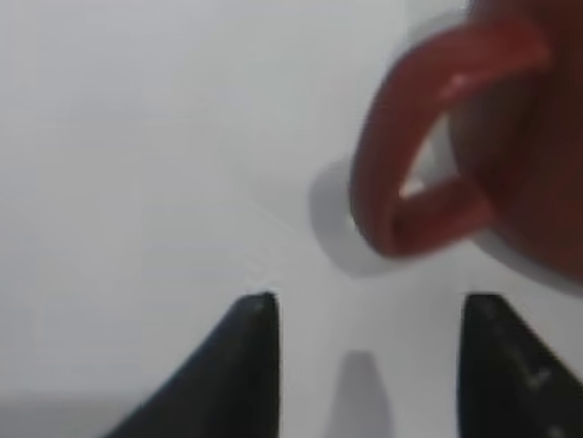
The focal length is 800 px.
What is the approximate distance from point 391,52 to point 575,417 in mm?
178

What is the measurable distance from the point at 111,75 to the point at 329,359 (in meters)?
0.115

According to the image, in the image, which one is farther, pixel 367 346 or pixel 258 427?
pixel 367 346

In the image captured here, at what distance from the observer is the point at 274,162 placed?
0.216m

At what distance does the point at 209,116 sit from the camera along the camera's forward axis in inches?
8.99

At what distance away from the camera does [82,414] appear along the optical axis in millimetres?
173

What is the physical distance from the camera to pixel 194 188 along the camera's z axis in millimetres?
211

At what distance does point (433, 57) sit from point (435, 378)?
2.74 inches

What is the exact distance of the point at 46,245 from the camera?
0.658ft

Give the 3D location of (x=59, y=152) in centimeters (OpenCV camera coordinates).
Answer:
(-6.2, -1.8, 22.1)

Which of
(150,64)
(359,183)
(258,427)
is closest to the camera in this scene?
(258,427)

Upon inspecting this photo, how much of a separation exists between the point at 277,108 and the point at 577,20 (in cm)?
10.5

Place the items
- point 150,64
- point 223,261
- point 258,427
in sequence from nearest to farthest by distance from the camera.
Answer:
point 258,427 → point 223,261 → point 150,64

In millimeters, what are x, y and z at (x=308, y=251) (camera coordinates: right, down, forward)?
(4, 8, 196)

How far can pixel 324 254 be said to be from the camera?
19.6cm

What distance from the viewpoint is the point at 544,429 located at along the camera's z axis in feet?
0.268

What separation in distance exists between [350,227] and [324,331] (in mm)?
30

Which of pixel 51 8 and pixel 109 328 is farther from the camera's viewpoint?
pixel 51 8

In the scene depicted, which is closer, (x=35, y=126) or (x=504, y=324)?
(x=504, y=324)

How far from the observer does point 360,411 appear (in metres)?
0.170

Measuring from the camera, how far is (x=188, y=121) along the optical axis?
227 mm

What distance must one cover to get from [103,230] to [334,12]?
4.29 inches

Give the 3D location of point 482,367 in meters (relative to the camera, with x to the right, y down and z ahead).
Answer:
(0.024, 0.019, 0.102)
